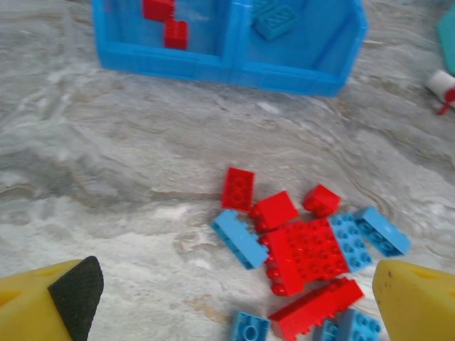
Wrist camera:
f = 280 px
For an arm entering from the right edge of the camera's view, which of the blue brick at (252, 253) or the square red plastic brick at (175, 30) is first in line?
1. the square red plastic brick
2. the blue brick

2

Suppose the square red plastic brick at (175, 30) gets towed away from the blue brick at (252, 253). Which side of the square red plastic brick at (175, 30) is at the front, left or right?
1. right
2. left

2

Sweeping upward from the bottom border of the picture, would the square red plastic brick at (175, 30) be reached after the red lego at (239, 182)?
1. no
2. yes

2

